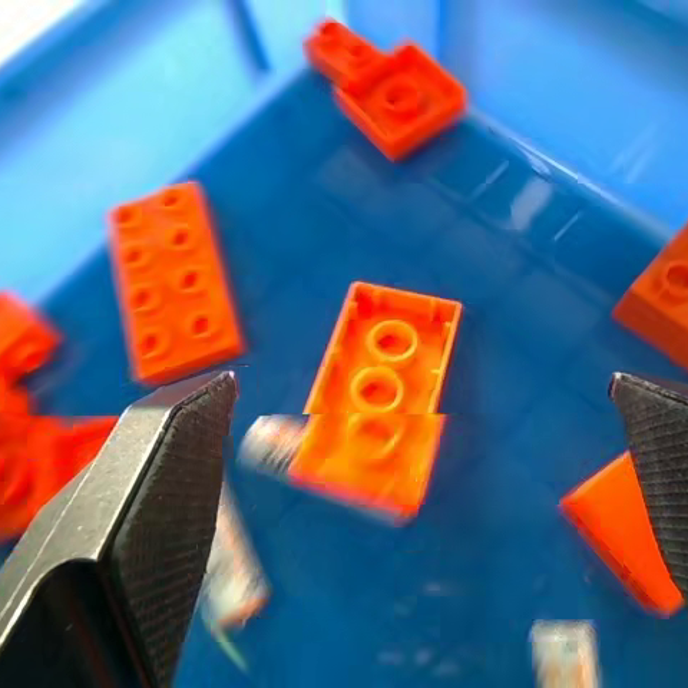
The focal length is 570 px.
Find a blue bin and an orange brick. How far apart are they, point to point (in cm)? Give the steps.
Blue bin: pixel (499, 228), depth ≈ 17.0 cm
Orange brick: pixel (168, 268), depth ≈ 16.9 cm
Offset across the image ≈ 10.0 cm
Depth offset = 17.0 - 16.9 = 0.1 cm
Total distance = sqrt(offset across the image^2 + depth offset^2) = sqrt(10.0^2 + 0.1^2) = 10.0 cm
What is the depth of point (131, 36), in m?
0.16
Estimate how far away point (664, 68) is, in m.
0.13
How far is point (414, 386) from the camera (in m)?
0.15
